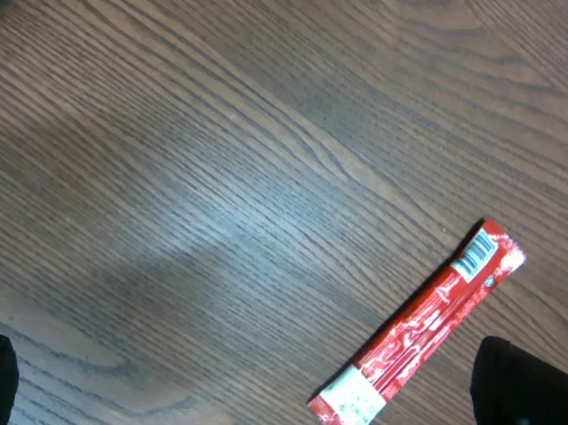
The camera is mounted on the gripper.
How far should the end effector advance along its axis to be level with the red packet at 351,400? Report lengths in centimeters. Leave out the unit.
9.6
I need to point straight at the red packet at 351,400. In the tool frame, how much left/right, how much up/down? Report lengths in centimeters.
right: 6.2, then down: 12.7
